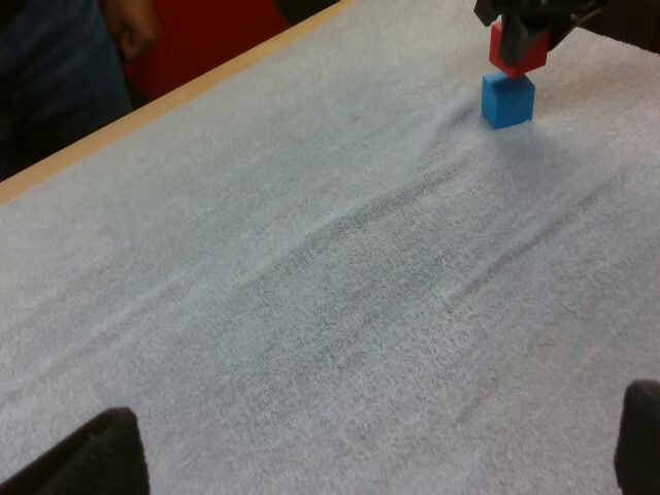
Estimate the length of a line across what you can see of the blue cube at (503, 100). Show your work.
Physical size: about 4.9 cm
Edge pixels: (483, 99), (533, 102)
Size in pixels = sqrt((533 - 483)^2 + (102 - 99)^2) = 50 px
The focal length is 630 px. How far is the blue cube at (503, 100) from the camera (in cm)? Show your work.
Depth = focal length * physical size / size in pixels = 630 * 4.9 / 50 = 61.7 cm
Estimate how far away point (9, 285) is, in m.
0.58
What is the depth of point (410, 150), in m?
0.64
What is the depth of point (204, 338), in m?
0.51
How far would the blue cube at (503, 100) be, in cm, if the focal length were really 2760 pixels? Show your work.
Depth = focal length * physical size / size in pixels = 2760 * 4.9 / 50 = 270.5 cm
